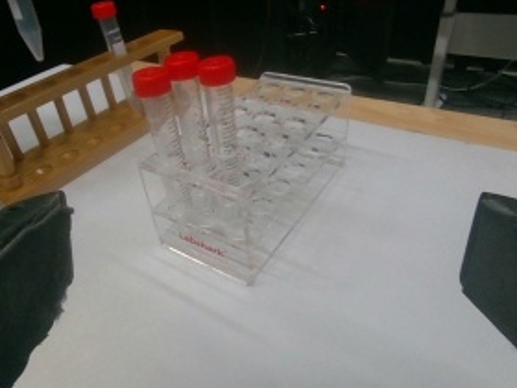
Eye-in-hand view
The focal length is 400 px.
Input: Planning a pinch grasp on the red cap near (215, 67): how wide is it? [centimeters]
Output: 2.0 cm
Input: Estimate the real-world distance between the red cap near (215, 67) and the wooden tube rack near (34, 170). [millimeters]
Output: 232 mm
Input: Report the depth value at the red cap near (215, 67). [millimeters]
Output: 220 mm
